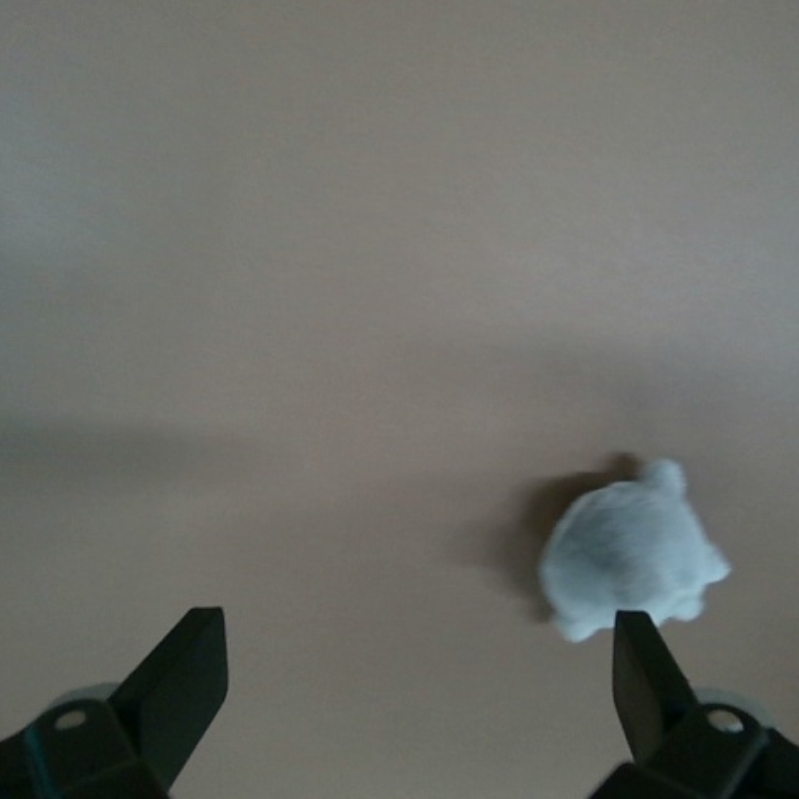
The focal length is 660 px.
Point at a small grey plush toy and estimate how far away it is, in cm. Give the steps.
Pixel: (631, 548)
Edges: (550, 599), (700, 527)
Size in the image = √((700 - 550)² + (599 - 527)²) = 166 px
Actual size ≈ 9.2 cm
Distance from the camera = focal length × actual size / size in the image = 660 × 9.2 / 166 = 36.6 cm
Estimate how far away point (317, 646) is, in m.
0.372
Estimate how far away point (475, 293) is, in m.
0.357
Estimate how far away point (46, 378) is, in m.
0.316
